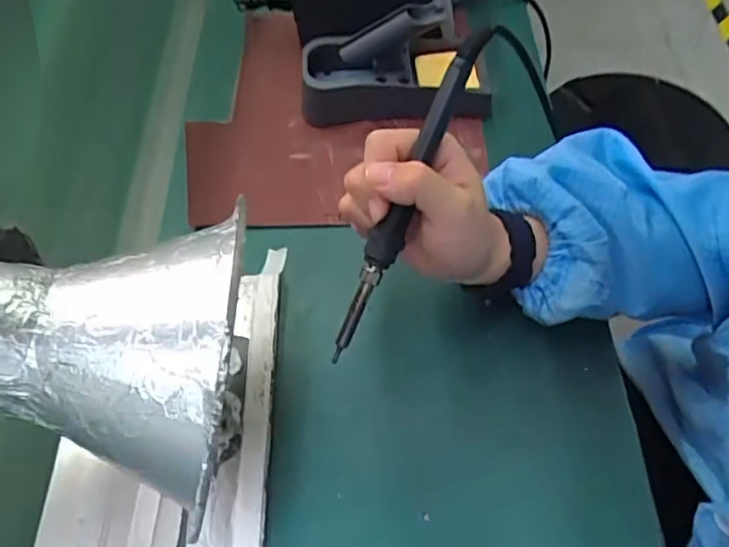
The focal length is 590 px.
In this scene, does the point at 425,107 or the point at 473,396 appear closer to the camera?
the point at 473,396

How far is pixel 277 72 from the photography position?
0.62 meters

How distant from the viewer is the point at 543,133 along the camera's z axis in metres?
0.59

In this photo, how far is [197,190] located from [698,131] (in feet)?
2.93

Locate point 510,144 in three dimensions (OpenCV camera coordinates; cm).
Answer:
(14.5, -12.8, 58.1)

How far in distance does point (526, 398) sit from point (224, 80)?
67.9 cm

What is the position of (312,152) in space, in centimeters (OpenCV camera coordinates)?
(-4.6, -10.7, 52.1)

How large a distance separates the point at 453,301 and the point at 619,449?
0.15m

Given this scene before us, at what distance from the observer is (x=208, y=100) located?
94.0cm

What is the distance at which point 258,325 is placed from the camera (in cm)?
42.9

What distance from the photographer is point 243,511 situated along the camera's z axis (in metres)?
0.36

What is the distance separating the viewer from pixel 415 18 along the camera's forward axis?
0.49 meters

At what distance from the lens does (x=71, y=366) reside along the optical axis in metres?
0.26

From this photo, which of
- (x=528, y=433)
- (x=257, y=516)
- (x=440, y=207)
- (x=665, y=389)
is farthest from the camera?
(x=665, y=389)

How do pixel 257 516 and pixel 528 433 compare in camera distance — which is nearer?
pixel 257 516

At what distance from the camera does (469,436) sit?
1.332ft

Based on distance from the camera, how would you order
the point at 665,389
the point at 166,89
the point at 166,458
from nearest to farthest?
the point at 166,458 < the point at 665,389 < the point at 166,89

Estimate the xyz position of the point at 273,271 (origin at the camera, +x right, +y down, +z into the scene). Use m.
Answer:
(-0.071, -0.002, 0.458)

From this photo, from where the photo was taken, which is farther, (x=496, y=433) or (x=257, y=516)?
(x=496, y=433)

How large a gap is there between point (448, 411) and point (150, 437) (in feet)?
0.74

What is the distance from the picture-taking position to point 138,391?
0.25 meters

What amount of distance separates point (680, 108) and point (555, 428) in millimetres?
843

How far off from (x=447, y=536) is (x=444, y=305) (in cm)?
16.2
